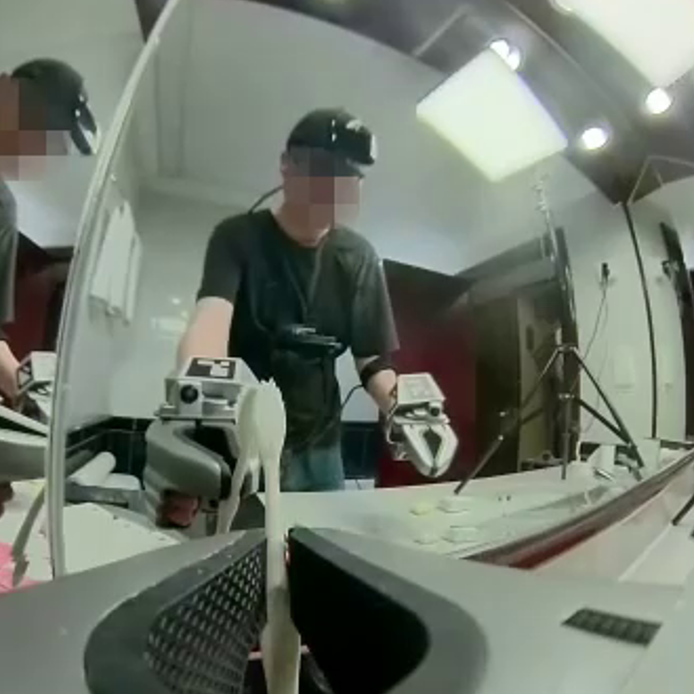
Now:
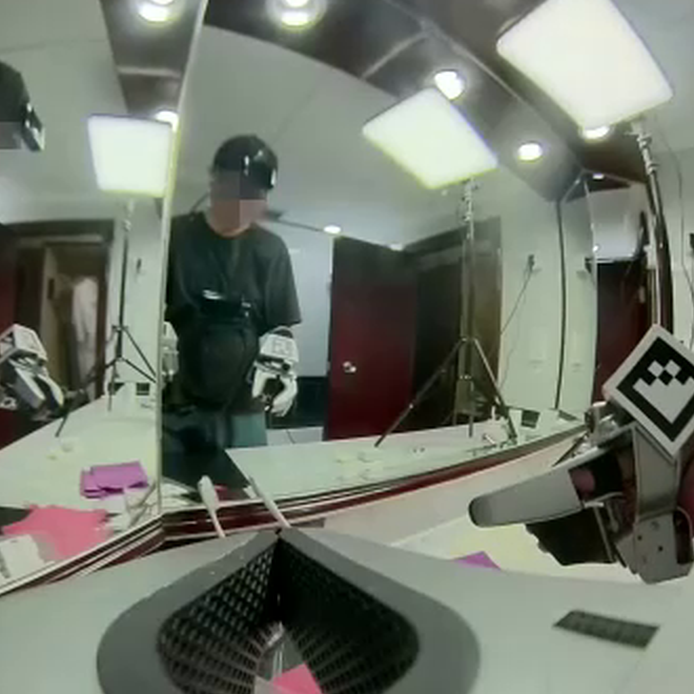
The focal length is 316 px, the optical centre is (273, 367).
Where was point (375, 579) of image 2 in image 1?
on the gripper
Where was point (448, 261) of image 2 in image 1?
[509, 286]
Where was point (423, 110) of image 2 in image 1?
[483, 80]
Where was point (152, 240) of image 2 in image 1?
[187, 262]
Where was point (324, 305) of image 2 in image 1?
hidden
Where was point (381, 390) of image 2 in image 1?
hidden
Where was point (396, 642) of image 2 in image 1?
on the gripper
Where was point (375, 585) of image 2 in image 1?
on the gripper
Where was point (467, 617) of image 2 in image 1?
on the gripper
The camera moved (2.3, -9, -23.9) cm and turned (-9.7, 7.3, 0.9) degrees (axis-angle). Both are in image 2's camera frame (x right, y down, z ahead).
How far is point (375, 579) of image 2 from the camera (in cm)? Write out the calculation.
In image 1: it moves with the camera, so can't triangulate
Depth by eye ~ 6.7 cm
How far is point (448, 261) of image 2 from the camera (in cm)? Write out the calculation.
In image 1: (509, 286)
Lens distortion: too large to triangulate
Depth by eye ~ 202.6 cm
